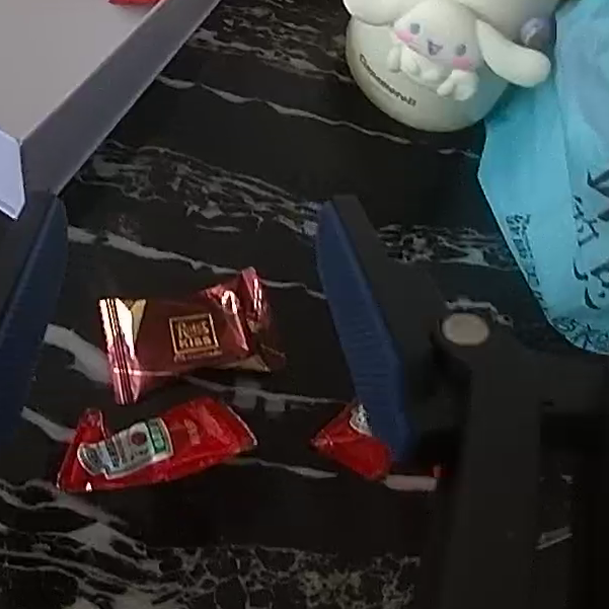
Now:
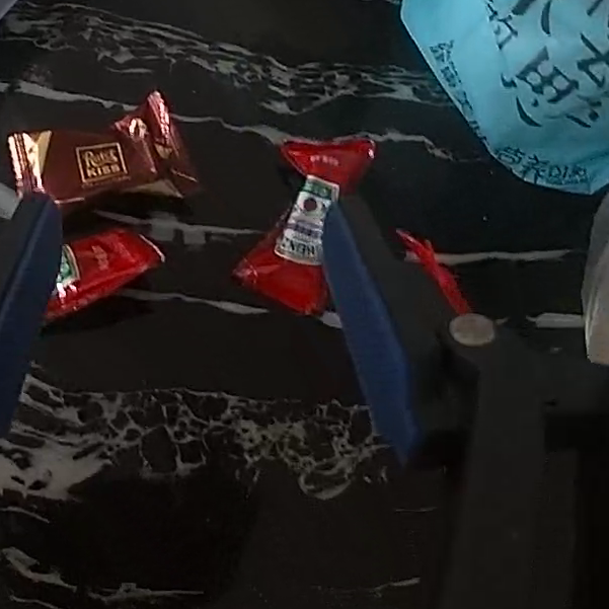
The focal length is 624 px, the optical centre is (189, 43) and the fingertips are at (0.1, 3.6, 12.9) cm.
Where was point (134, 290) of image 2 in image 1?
[220, 460]
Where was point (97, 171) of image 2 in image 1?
[190, 343]
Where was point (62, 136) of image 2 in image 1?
[155, 305]
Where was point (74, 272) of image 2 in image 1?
[168, 446]
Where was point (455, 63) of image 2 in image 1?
[529, 238]
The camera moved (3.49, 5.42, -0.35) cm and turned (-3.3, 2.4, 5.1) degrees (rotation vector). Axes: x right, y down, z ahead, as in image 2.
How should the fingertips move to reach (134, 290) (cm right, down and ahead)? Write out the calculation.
Same point in image 1: (220, 460)
Lens distortion: too large to triangulate
Depth by eye ~ 21.1 cm
Right of the camera ~ -2.0 cm
Down from the camera ~ 8.9 cm
Offset = (right, down, depth) - fingertips = (-2.0, 8.9, 21.1) - (0.1, 3.6, 12.9) = (-2.1, 5.3, 8.2) cm
Would the fingertips close on that exact spot? no
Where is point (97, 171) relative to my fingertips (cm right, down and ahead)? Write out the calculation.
Same point in image 1: (190, 343)
Lens distortion: too large to triangulate
Depth by eye ~ 23.0 cm
Right of the camera = (x - centre x) * depth / focal length = (97 - 189) * 23.0 / 624 = -3.4 cm
Down from the camera = (y - centre y) * depth / focal length = (171 - 43) * 23.0 / 624 = 4.7 cm
Offset = (right, down, depth) - fingertips = (-3.4, 4.7, 23.0) - (0.1, 3.6, 12.9) = (-3.5, 1.1, 10.1) cm
Would the fingertips close on that exact spot? no
